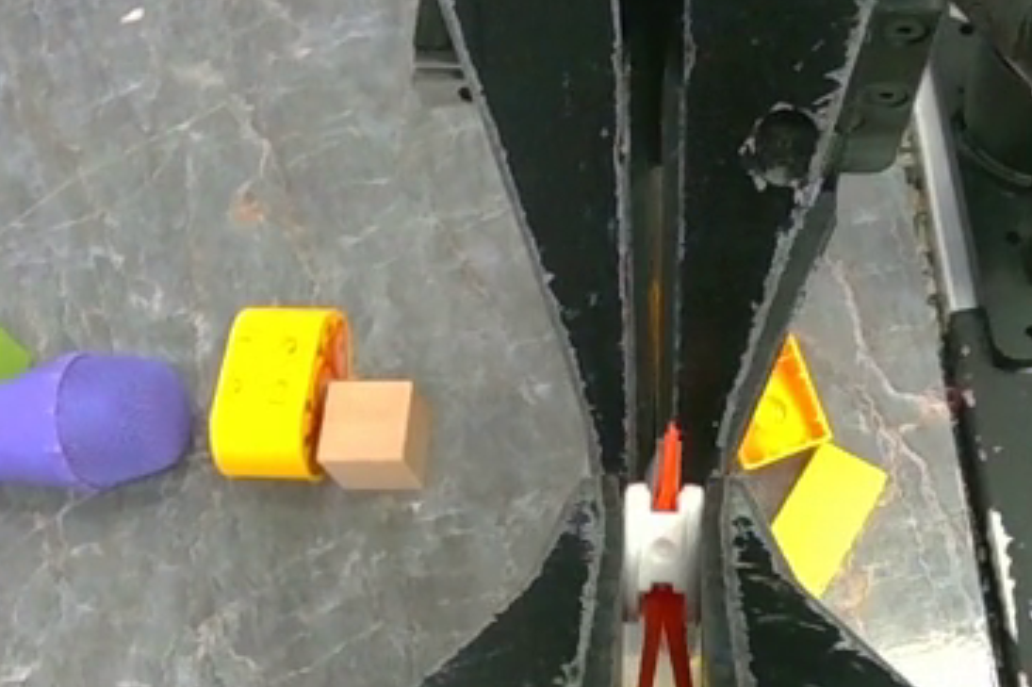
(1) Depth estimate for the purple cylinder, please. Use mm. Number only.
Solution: 408
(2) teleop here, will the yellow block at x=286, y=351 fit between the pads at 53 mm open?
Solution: yes
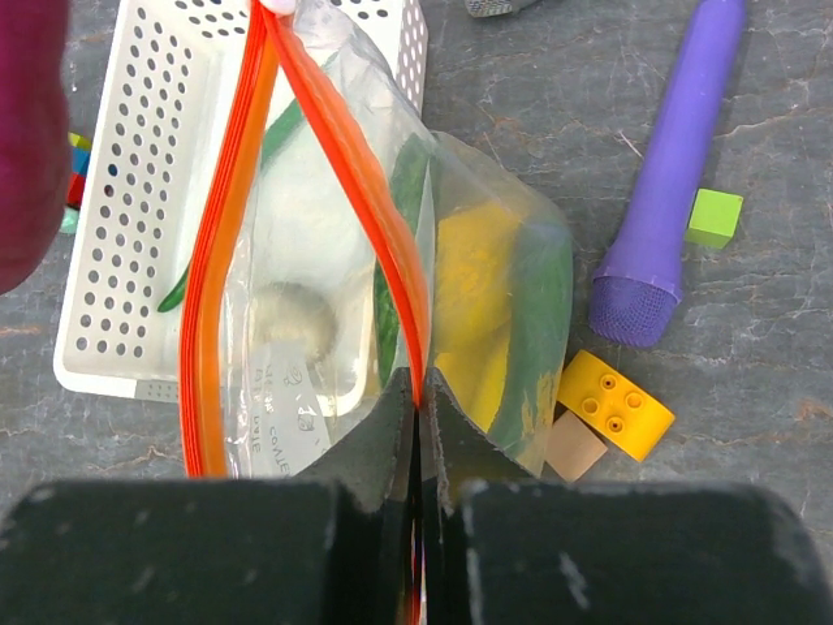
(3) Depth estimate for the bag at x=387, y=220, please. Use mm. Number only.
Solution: 123
